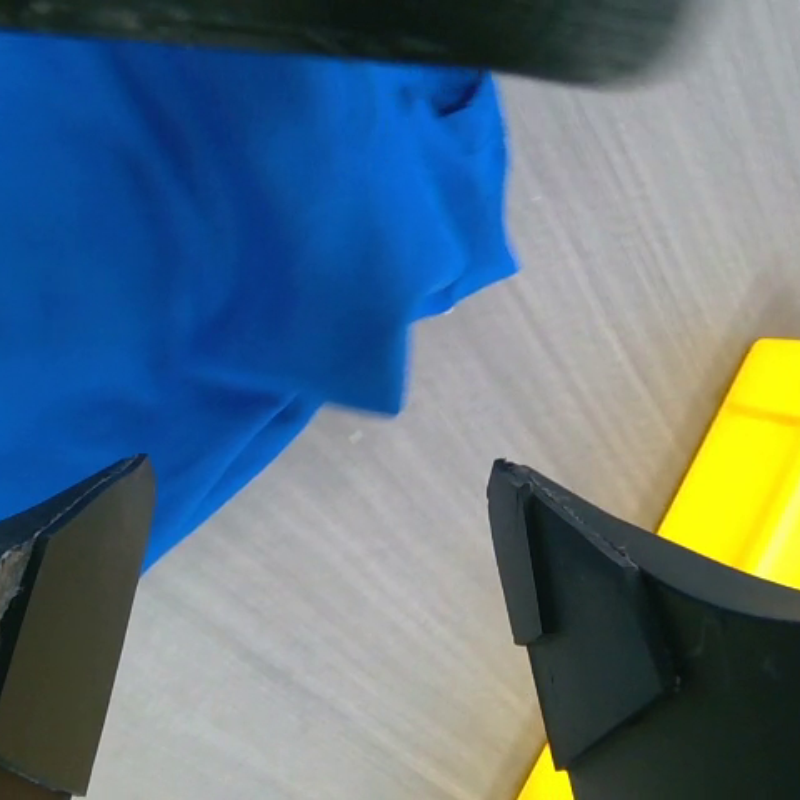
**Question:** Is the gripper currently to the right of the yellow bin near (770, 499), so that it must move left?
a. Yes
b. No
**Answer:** b

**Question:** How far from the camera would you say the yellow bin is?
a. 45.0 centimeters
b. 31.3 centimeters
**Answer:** b

